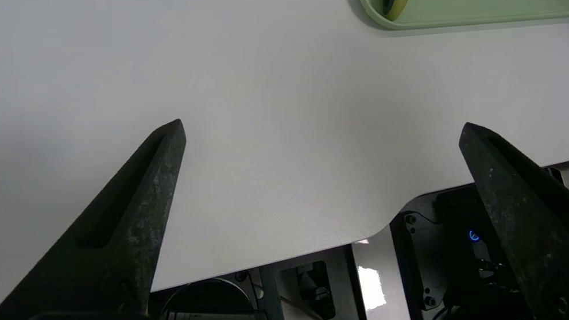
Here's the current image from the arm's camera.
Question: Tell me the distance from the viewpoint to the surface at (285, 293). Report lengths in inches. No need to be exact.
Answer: approx. 15 inches

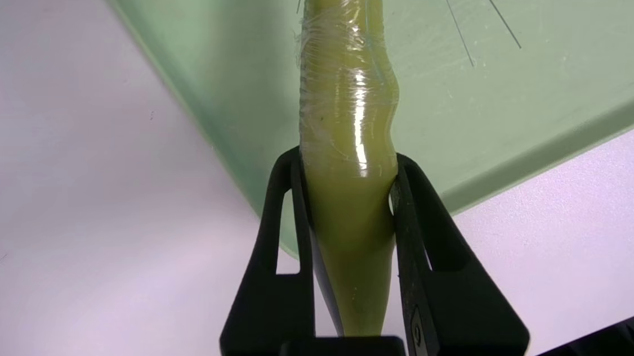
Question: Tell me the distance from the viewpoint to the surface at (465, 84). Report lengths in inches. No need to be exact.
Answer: approx. 7 inches

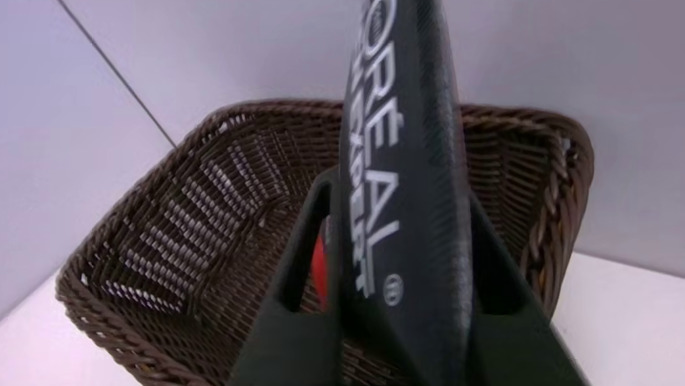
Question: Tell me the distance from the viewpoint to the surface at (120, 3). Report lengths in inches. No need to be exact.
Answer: approx. 16 inches

